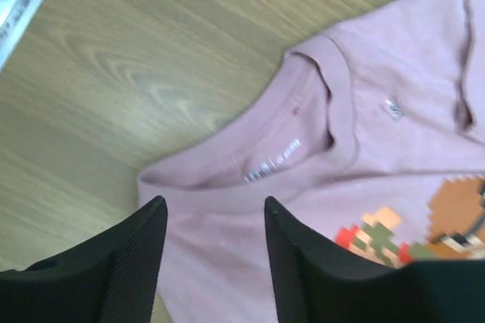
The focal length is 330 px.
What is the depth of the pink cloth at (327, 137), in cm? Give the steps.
True size ≈ 17.9 cm
Edge pixels: (277, 74), (412, 244)
Apparent size = sqrt((412 - 277)^2 + (244 - 74)^2) = 217 px
Depth = focal length * true size / apparent size = 330 * 17.9 / 217 = 27.2 cm
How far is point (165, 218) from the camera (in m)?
0.141
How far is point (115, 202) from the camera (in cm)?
23.5
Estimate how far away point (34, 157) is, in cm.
22.5
